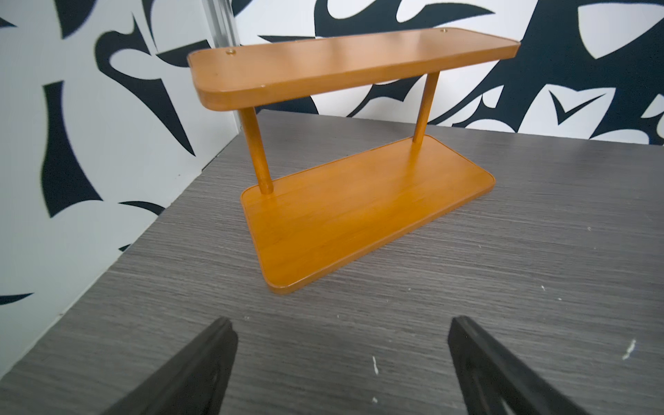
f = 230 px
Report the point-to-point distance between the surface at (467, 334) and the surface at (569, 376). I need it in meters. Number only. 0.151
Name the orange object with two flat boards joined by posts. A two-tier shelf.
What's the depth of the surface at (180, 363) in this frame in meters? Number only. 0.074
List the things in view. A two-tier shelf stands on a grey wood-grain surface in front of patterned walls, with two dark gripper fingers at the bottom edge.
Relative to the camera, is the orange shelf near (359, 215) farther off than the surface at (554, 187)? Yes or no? No.
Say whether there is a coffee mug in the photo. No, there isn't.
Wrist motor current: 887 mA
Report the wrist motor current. The wrist motor current is 887 mA.
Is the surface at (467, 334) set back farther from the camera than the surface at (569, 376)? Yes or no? No.
